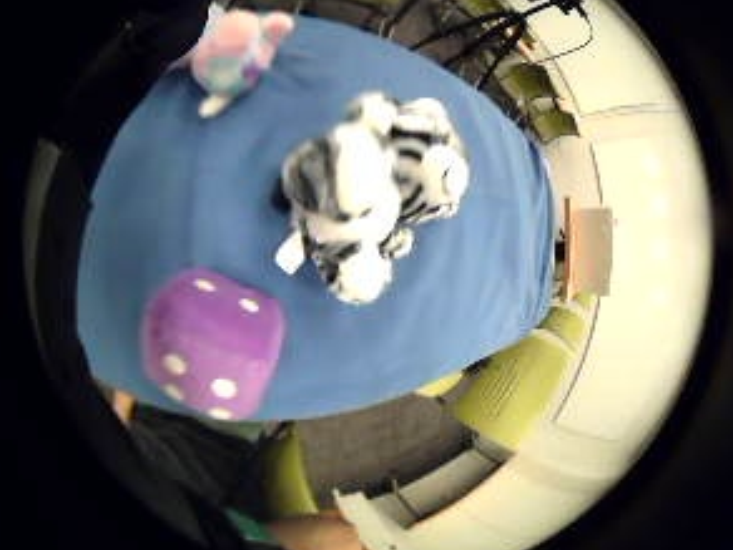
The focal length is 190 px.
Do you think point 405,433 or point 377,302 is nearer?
point 377,302

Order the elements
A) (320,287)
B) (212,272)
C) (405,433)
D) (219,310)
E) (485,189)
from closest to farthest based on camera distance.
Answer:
(219,310) < (212,272) < (320,287) < (485,189) < (405,433)

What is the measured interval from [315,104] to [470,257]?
24.9 centimetres

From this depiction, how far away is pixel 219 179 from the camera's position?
0.369 ft

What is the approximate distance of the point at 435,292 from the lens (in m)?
0.210

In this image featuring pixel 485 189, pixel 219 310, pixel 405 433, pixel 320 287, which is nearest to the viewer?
pixel 219 310

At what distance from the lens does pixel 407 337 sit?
203 millimetres

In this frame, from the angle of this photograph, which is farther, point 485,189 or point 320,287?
point 485,189

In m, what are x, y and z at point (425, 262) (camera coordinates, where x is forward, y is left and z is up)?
(0.199, -0.064, 0.013)

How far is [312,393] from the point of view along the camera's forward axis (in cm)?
16.9

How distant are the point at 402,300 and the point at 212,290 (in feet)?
0.543

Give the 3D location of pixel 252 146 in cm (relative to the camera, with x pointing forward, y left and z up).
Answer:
(11.9, 9.4, 10.4)

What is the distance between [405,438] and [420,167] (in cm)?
262.9

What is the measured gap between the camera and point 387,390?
0.676 ft

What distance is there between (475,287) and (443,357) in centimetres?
10.6

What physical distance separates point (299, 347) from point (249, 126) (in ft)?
0.650

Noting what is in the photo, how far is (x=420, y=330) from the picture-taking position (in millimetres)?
209

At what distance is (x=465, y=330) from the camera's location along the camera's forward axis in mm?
244

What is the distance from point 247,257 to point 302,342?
86mm

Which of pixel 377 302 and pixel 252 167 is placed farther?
pixel 377 302

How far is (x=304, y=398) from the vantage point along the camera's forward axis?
6.57 inches

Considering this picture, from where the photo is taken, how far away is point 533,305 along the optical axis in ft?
1.158

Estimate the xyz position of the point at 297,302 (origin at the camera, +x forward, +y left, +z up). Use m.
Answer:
(0.153, 0.058, -0.023)
